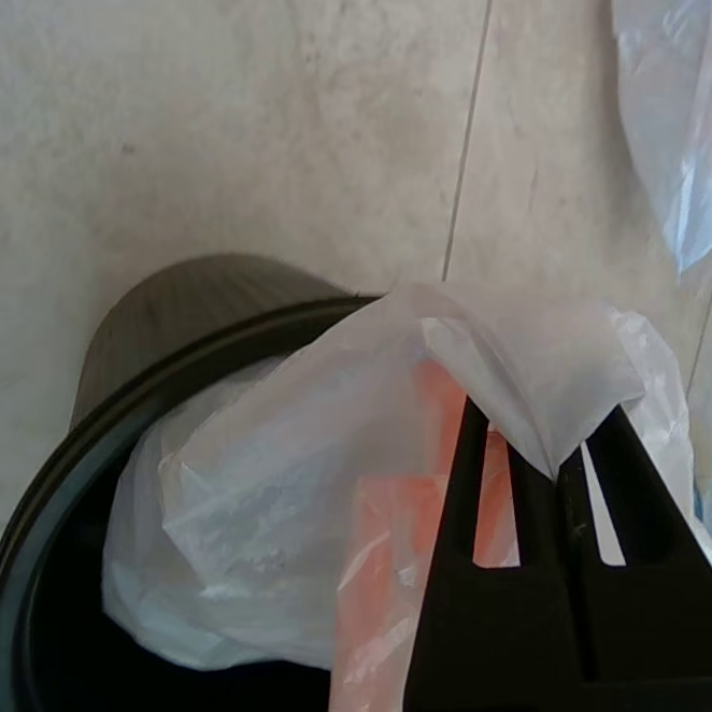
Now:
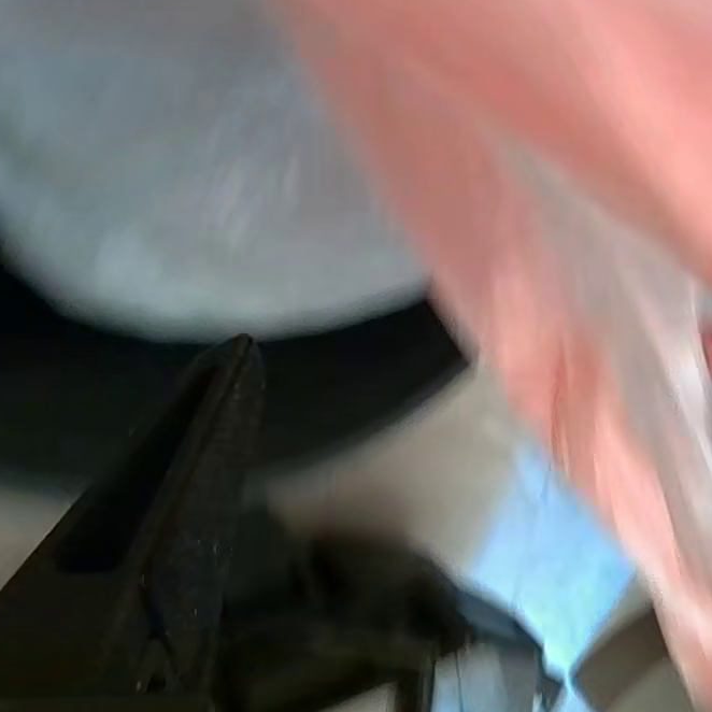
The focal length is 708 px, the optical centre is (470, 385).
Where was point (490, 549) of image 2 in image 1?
out of view
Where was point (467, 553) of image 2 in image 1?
out of view
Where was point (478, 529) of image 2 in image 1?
out of view
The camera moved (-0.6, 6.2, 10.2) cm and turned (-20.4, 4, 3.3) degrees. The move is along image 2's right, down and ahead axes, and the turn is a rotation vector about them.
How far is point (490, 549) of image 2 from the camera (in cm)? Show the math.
Same point in image 1: out of view, so can't triangulate
Depth ≈ 93.9 cm
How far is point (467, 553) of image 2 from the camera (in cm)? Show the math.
Same point in image 1: out of view, so can't triangulate
Depth ≈ 90.7 cm
